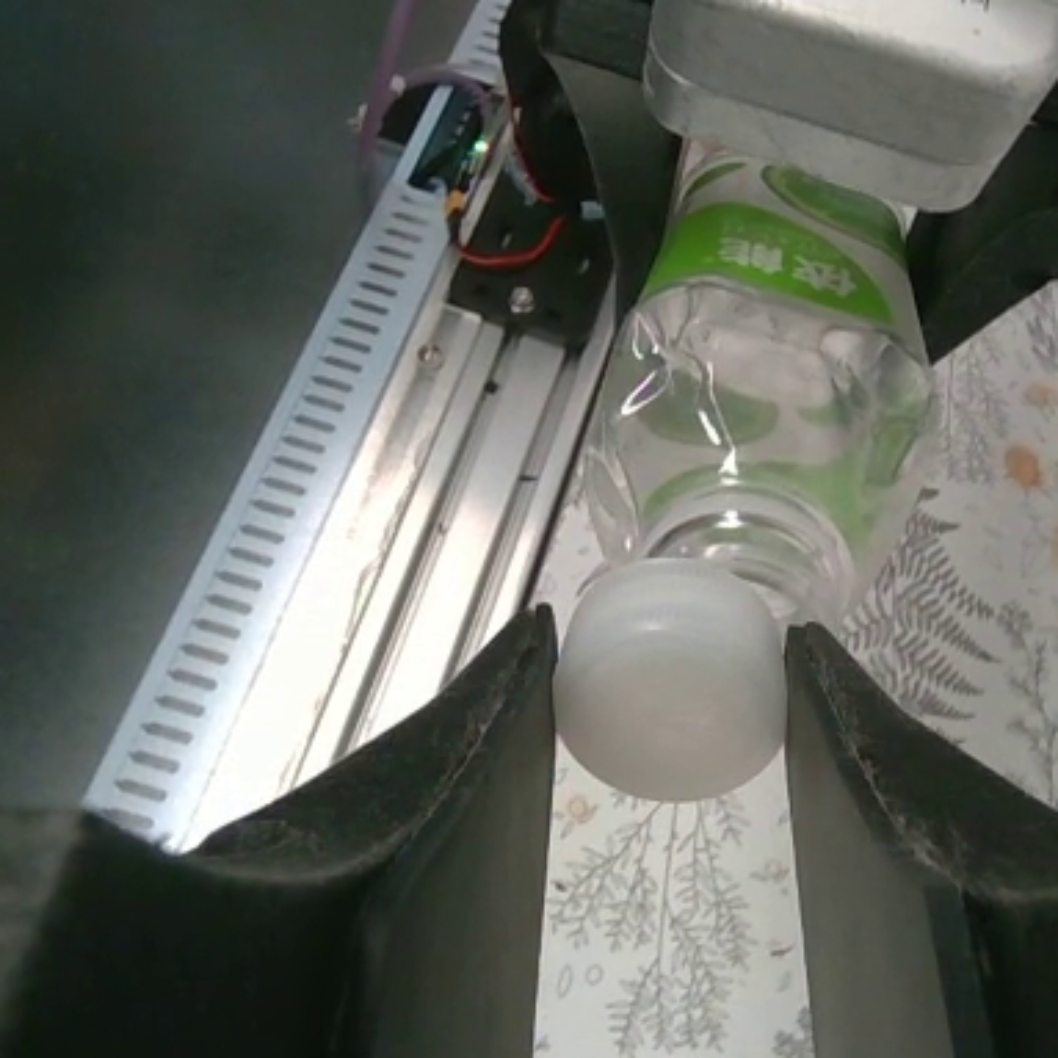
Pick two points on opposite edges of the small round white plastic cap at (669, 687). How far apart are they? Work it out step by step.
True span ~ 3.3 cm
Edge pixels: (669, 559), (669, 802)
Apparent span = 802 - 559 = 243 px
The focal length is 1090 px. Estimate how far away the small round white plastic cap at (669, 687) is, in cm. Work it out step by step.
Distance = focal length * true span / apparent span = 1090 * 3.3 / 243 = 14.8 cm
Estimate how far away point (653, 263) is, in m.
0.209
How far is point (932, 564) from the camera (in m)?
0.512
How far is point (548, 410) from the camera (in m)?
0.507
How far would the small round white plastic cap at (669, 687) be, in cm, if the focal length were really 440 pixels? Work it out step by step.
Distance = focal length * true span / apparent span = 440 * 3.3 / 243 = 6.0 cm
